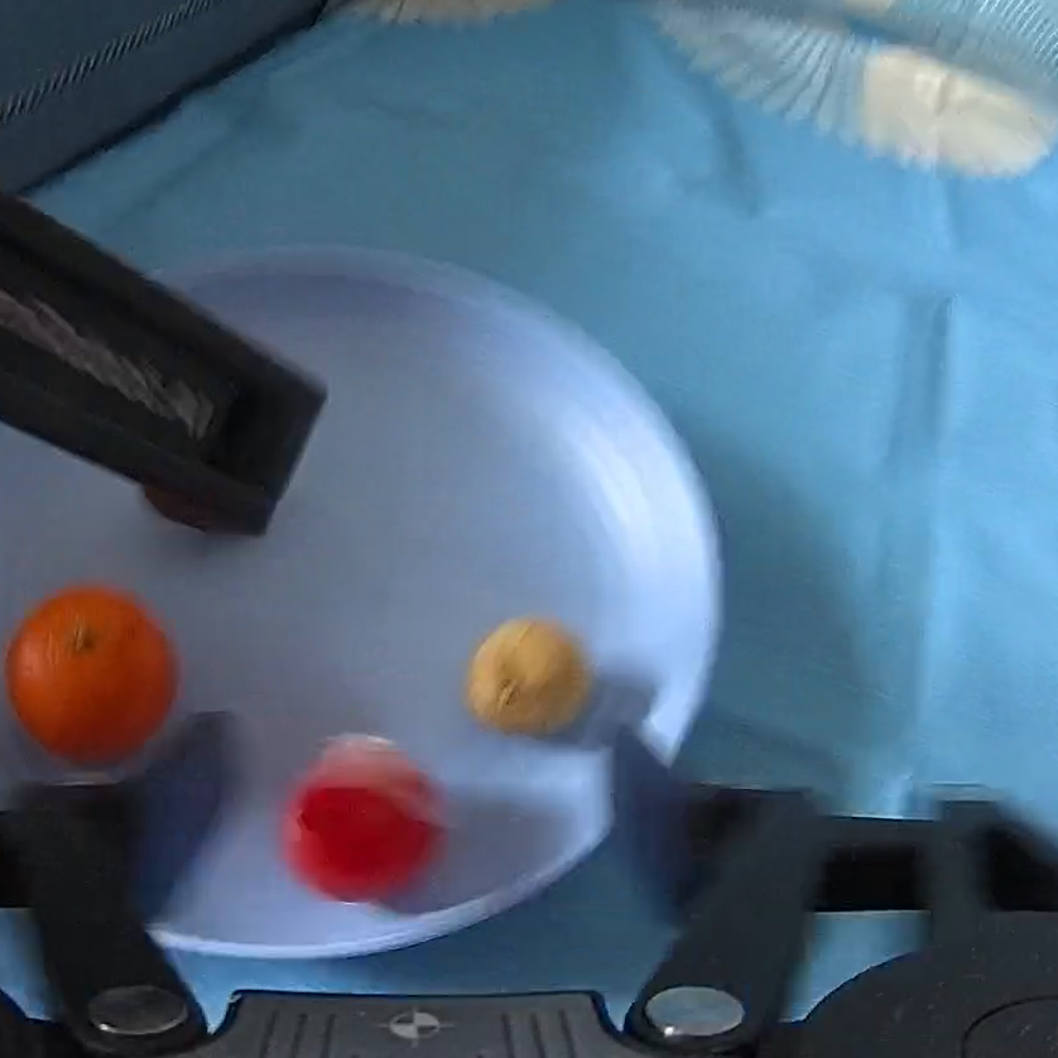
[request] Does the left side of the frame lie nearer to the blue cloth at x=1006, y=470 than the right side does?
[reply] No
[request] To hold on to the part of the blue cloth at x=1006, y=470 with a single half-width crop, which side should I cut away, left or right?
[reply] Left
